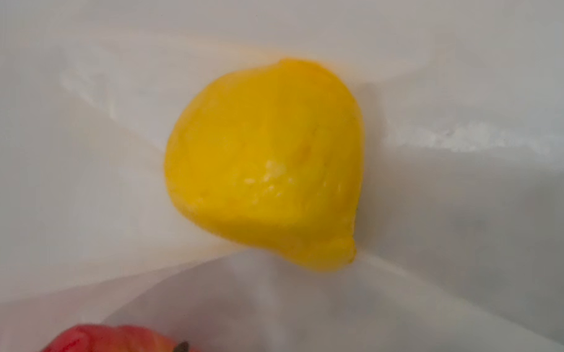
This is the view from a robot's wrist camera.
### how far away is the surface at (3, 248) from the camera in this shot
Approximately 0.249 metres

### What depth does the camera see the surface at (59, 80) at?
Approximately 0.259 metres

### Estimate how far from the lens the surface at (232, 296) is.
Approximately 0.160 metres

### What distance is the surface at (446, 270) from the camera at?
Approximately 0.119 metres

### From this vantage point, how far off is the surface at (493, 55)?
Approximately 0.125 metres

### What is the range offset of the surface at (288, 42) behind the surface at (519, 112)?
Approximately 0.056 metres

